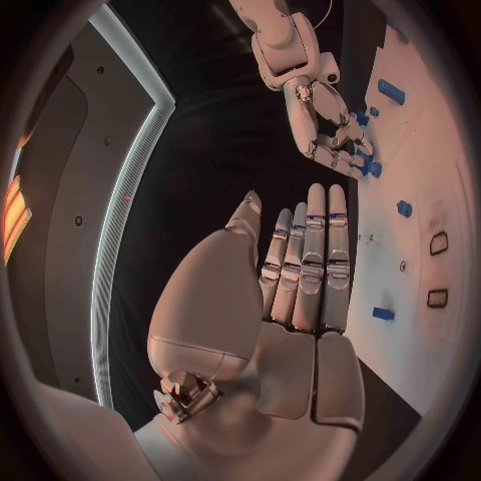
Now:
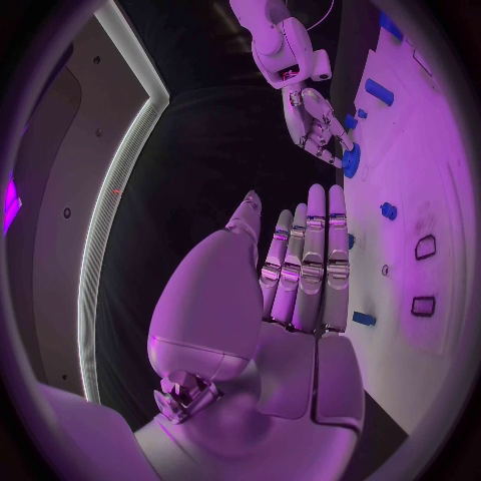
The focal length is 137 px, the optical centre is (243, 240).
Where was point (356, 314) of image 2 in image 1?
[376, 309]
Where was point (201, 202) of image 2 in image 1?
[213, 206]
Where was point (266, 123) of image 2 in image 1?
[274, 124]
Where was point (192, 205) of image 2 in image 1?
[204, 209]
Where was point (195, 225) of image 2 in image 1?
[208, 229]
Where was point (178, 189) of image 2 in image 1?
[189, 194]
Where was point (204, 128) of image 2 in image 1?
[212, 132]
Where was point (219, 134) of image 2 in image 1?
[228, 137]
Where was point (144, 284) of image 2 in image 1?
[157, 288]
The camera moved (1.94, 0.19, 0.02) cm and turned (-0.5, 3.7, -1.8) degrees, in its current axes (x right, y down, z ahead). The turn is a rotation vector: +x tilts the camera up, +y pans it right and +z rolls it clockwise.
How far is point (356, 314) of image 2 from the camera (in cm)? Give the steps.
In image 1: (376, 309)
Lens distortion: too large to triangulate
Depth ~ 11.4 cm
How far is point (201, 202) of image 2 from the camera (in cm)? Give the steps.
In image 1: (213, 206)
Lens distortion: too large to triangulate
Depth ~ 68.3 cm
